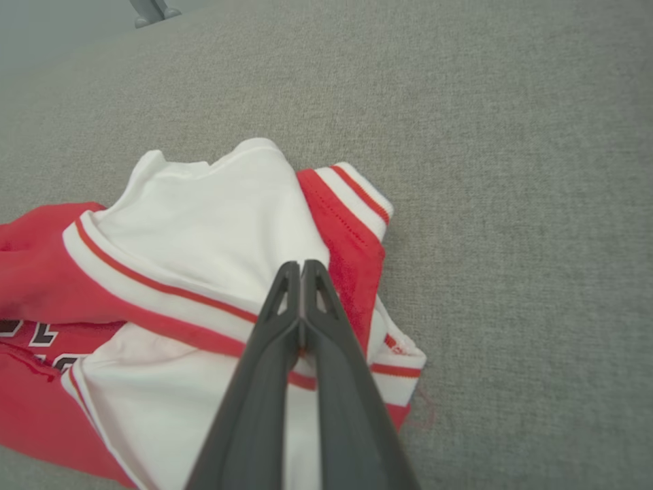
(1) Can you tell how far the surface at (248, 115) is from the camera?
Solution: The surface at (248, 115) sits about 20.5 centimeters away.
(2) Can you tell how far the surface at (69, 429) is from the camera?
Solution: The surface at (69, 429) sits about 14.4 centimeters away.
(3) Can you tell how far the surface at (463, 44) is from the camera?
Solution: The surface at (463, 44) sits about 18.8 centimeters away.
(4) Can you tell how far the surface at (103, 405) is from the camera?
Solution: The surface at (103, 405) sits about 13.0 centimeters away.
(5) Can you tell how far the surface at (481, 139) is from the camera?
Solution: The surface at (481, 139) sits about 16.1 centimeters away.
